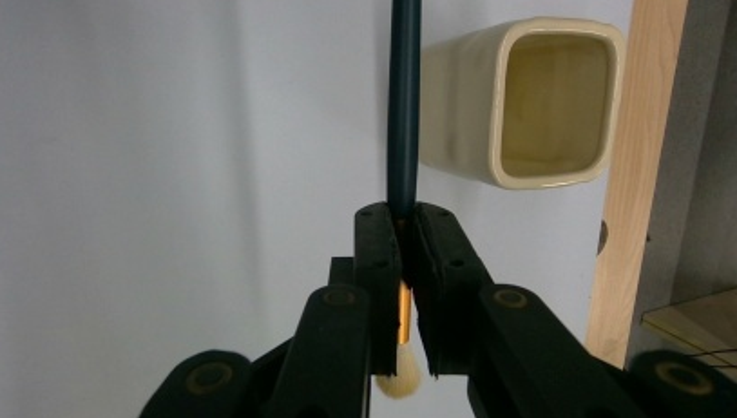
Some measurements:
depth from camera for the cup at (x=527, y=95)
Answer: Around 26.1 cm
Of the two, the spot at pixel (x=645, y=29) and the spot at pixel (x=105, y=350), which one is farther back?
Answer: The spot at pixel (x=645, y=29)
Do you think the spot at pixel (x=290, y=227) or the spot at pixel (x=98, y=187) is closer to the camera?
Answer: The spot at pixel (x=98, y=187)
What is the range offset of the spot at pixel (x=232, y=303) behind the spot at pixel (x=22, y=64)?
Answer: Around 6.9 cm
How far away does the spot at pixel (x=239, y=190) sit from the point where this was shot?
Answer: Around 25.8 cm
